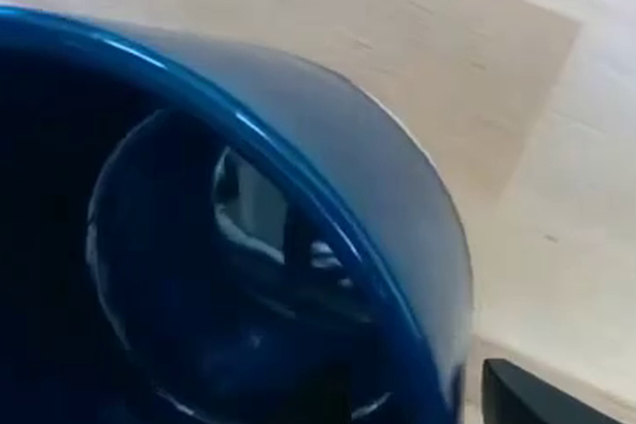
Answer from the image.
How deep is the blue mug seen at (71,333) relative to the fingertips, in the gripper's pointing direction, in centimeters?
approx. 3.2 cm
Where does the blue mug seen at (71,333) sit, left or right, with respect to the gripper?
left
